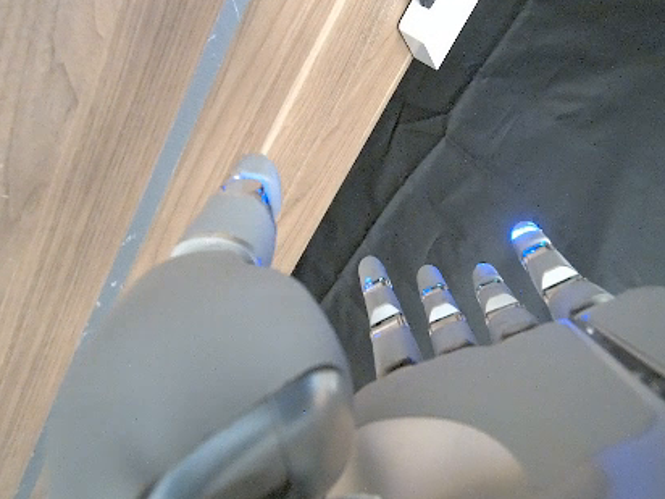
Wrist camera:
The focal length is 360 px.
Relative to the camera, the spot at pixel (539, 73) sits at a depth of 50.3 centimeters.
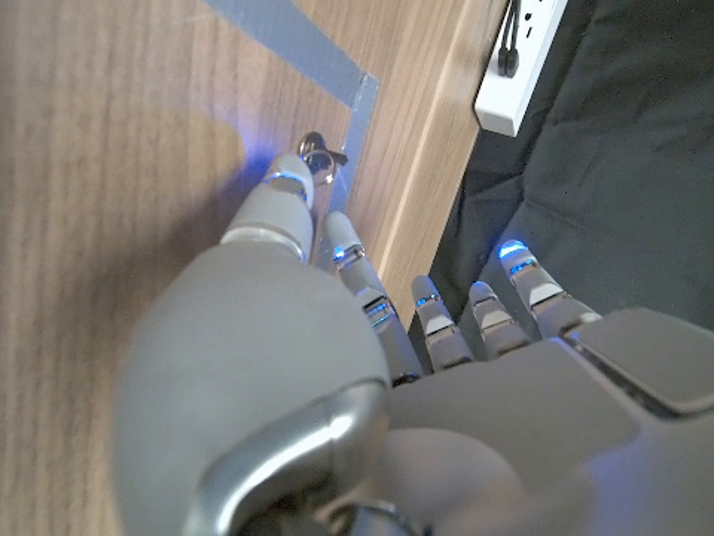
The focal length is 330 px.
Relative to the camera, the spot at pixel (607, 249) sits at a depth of 41.3 centimeters.
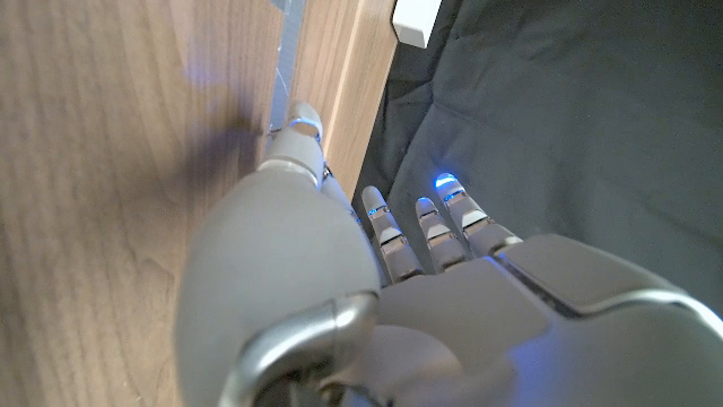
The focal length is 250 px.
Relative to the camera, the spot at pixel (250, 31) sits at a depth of 13.9 centimeters.
